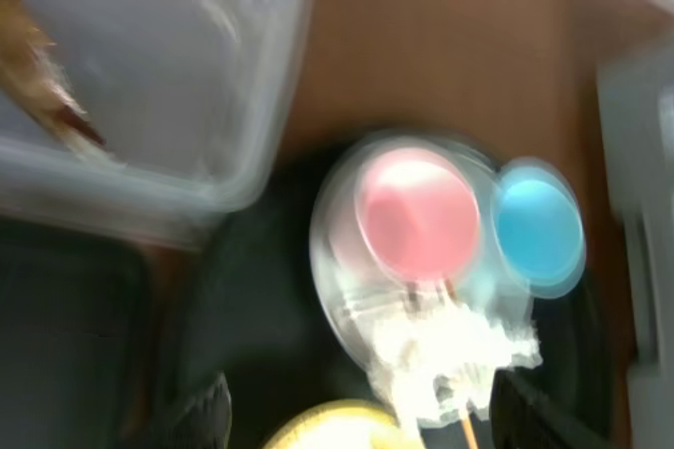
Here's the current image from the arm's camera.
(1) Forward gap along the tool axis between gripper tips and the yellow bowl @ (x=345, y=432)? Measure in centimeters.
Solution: about 13 cm
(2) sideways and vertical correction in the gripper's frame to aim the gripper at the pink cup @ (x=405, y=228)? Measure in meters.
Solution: right 0.03 m and down 0.04 m
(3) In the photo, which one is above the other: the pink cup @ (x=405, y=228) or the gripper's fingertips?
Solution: the pink cup @ (x=405, y=228)
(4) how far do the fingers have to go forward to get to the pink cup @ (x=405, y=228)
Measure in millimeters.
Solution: about 172 mm
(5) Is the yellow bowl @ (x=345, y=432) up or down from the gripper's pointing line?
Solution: down
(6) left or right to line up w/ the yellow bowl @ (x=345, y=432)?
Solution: left
